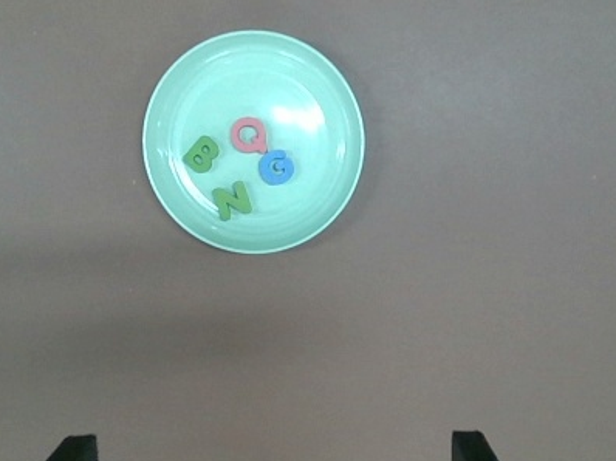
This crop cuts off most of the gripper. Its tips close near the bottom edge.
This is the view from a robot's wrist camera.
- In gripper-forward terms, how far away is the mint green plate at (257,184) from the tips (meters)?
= 0.406
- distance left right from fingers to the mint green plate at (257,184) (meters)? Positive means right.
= -0.039
